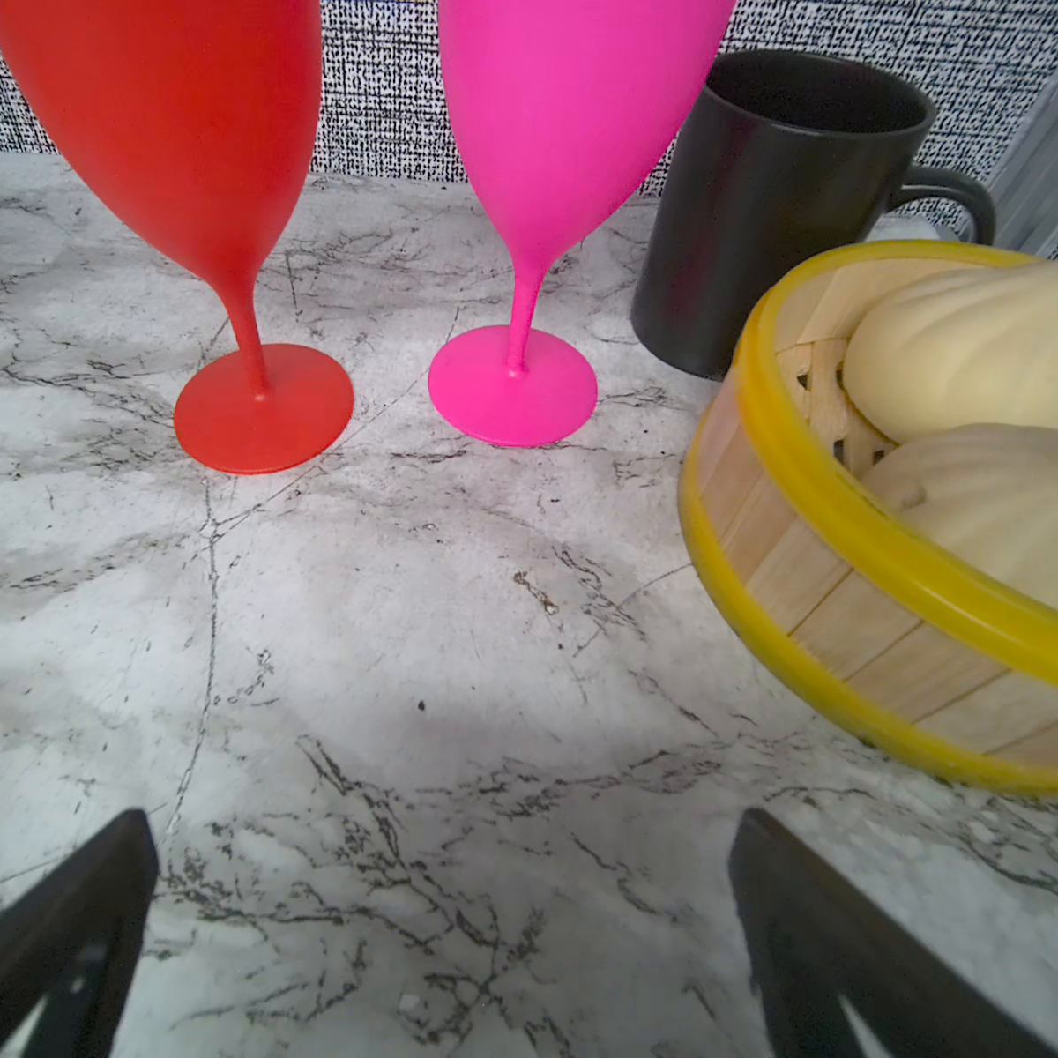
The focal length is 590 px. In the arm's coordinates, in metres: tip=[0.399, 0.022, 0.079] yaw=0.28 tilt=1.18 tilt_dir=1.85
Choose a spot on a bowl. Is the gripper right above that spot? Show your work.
Bowl: at (980, 685)
Where the gripper would land: (442, 925)
Offset right in the image: about 0.126 m
Offset up in the image: about 0.041 m
Image right, in the arm's axes = (cos(yaw), sin(yaw)) = (cos(0.28), sin(0.28)) = (0.961, 0.276)
Image up, in the arm's axes = (-sin(yaw), cos(yaw)) = (-0.276, 0.961)
Move = offset right * image right + offset up * image up = 0.126 * (0.961, 0.276) + 0.041 * (-0.276, 0.961) = (0.110, 0.074) m
Goal = tip + move = (0.399, 0.022) + (0.110, 0.074) = (0.509, 0.096) m
Distance to move = sqrt(0.110^2 + 0.074^2) = 0.133 m
Lined up (within 0.02 m)? 0.133 >= 0.02, so no
